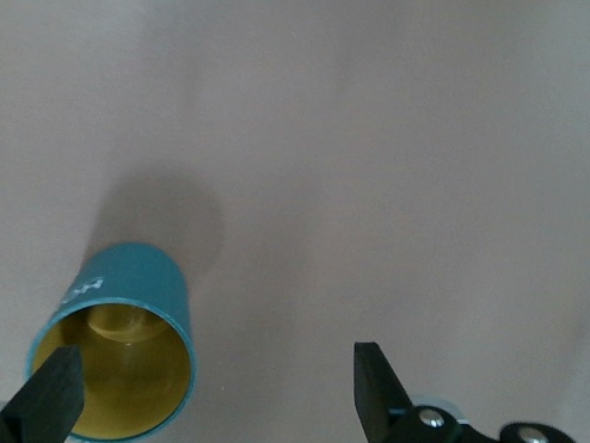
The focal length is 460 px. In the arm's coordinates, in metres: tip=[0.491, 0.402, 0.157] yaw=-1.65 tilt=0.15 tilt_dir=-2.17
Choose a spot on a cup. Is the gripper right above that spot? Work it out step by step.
Cup: at (139, 399)
Going straight down, the gripper lands at: (201, 228)
Error right in the image ≈ -0.041 m
Error up in the image ≈ -0.077 m
Image right, in the arm's axes = (cos(yaw), sin(yaw)) = (cos(-1.65), sin(-1.65)) = (-0.079, -0.997)
Image up, in the arm's axes = (-sin(yaw), cos(yaw)) = (0.997, -0.079)
Move = error right · image right + error up · image up = -0.041 · (-0.079, -0.997) + (-0.077) · (0.997, -0.079) = (-0.074, 0.047) m
New position = tip + move = (0.491, 0.402) + (-0.074, 0.047) = (0.417, 0.449) m
Distance to move = √((-0.074)² + 0.047²) = 0.088 m
Lined up (within 0.02 m)? 0.088 ≥ 0.02, so no
